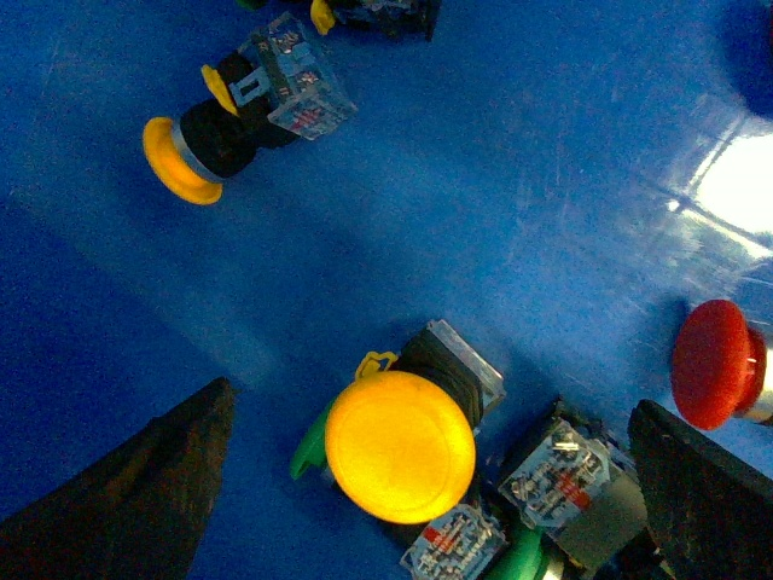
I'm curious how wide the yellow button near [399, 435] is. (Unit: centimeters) around 3.6 cm
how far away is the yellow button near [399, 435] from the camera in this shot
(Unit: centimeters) around 10.9 cm
